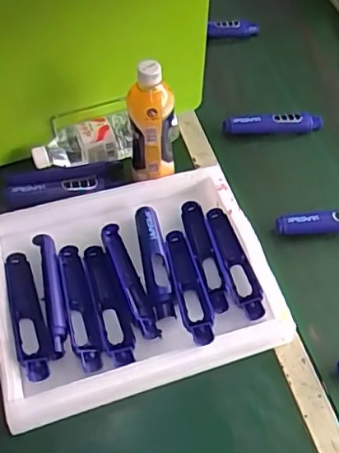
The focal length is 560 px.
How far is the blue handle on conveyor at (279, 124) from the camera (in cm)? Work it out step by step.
Endpoints: (222, 127), (323, 122)
Actual size ≈ 16.7 cm
Size in the image = √((323 - 222)² + (127 - 122)²) = 101 px
Distance from the camera = focal length × actual size / size in the image = 560 × 16.7 / 101 = 92.6 cm
